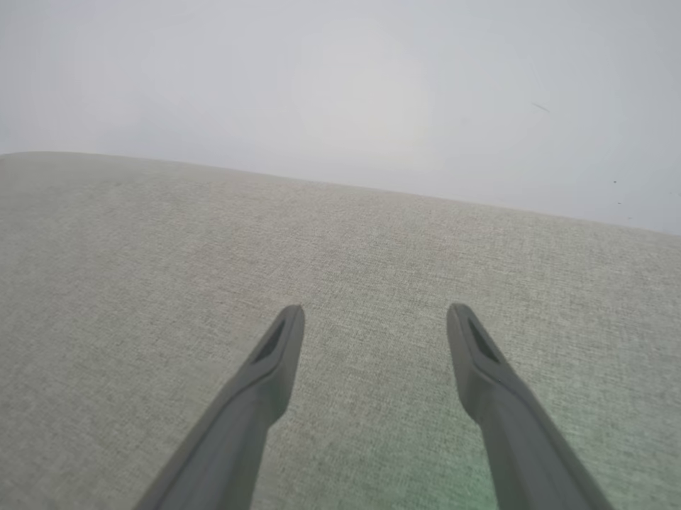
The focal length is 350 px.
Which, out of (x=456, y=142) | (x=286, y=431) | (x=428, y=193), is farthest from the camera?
(x=428, y=193)

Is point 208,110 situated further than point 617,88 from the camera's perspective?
Yes

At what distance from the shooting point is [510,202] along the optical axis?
392 mm

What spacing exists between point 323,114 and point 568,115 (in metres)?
0.260

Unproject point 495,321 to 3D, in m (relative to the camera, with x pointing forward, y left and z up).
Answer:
(0.161, -0.073, -0.032)

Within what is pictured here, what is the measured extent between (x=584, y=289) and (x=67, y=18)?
668mm

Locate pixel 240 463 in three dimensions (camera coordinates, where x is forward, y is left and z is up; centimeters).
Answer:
(6.8, 1.9, -4.0)

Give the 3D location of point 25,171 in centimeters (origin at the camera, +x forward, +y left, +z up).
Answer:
(40.2, 34.9, 9.4)

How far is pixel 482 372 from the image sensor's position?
7.7cm

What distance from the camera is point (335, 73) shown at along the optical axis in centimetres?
37.9

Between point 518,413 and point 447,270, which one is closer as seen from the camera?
point 518,413

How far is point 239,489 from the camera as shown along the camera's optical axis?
0.218 feet

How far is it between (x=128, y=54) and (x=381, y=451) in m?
0.563

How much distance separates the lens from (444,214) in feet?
0.798

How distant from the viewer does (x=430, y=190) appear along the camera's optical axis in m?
0.422

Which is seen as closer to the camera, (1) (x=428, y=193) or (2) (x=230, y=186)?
(2) (x=230, y=186)

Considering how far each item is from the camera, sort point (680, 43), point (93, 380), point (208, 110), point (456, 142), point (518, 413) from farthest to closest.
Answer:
point (208, 110) → point (456, 142) → point (680, 43) → point (93, 380) → point (518, 413)

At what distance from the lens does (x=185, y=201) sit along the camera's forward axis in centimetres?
28.9

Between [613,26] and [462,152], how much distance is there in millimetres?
165

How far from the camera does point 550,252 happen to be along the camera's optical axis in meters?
0.199

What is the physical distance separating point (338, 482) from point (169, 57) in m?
0.508

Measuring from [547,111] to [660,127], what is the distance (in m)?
0.100

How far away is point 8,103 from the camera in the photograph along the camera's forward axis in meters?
0.669
